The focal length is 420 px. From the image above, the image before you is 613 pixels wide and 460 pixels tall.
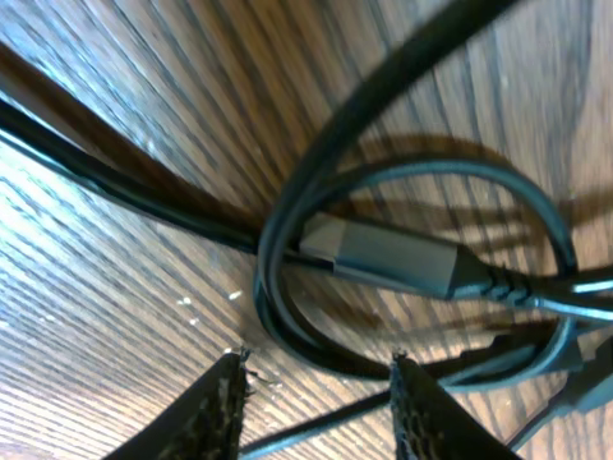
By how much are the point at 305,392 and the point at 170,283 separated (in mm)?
56

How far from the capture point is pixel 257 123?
67 mm

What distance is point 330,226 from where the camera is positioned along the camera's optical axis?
7.9cm

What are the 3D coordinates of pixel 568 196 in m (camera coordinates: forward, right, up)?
(0.086, 0.056, 0.007)

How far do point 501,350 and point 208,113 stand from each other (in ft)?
0.32

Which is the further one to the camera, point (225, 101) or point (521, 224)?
point (521, 224)

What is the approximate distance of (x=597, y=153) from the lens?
0.262 ft

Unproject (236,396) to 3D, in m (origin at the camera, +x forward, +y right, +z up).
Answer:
(0.089, -0.015, -0.036)

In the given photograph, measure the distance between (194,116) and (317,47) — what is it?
2.1 cm

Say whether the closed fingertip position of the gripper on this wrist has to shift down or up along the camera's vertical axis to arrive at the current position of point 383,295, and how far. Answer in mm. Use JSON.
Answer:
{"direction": "up", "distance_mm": 18}

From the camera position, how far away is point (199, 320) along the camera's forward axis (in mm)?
94

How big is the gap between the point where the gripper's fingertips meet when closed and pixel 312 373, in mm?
19

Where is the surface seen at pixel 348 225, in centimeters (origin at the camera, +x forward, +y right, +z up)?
(7.9, 0.8, 0.1)

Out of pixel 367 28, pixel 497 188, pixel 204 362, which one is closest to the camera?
pixel 367 28

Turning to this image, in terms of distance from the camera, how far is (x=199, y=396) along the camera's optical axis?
2.83 inches

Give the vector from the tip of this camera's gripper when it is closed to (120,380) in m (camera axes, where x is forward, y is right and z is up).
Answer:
(0.008, -0.048, -0.003)

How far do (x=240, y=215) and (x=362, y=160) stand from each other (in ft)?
0.08

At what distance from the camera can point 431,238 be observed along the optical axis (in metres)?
0.08

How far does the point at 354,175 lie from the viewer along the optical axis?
0.07 meters

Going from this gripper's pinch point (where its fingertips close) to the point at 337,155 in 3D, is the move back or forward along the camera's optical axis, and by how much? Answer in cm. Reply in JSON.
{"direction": "back", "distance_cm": 2.3}

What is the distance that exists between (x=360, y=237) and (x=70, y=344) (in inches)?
2.68

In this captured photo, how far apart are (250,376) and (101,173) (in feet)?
0.22

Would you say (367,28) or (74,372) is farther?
(74,372)

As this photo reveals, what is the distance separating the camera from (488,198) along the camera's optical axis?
0.08 m

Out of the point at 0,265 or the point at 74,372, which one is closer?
the point at 0,265

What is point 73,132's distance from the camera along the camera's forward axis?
0.209ft

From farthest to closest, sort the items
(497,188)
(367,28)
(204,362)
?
(204,362) → (497,188) → (367,28)
